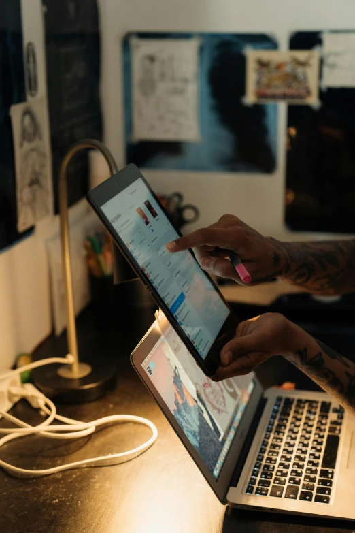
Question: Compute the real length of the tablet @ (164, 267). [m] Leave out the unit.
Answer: 0.25

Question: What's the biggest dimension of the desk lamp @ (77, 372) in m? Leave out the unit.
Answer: 0.38

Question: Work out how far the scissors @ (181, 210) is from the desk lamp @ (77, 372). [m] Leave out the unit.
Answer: 0.48

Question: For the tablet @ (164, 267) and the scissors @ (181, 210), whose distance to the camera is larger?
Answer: scissors

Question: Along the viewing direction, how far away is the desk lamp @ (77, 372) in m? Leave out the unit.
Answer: 1.57

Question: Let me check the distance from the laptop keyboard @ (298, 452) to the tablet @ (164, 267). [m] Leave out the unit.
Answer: 0.31

